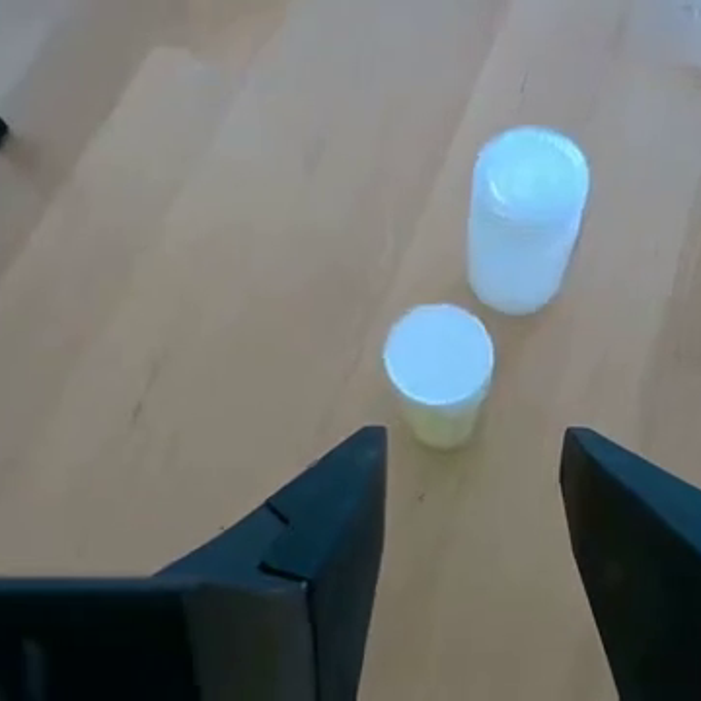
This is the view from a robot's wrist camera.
**Question:** open gripper how much for the white bottle at (530,176)?
**Answer:** about 3.1 cm

**Question:** Determine the distance from the white cap at (439,343) to the white bottle at (530,176).
**Answer:** about 5.4 cm

**Question:** Estimate the white cap at (439,343)'s real width, not how big it looks in the image.
**Answer:** about 2.7 cm

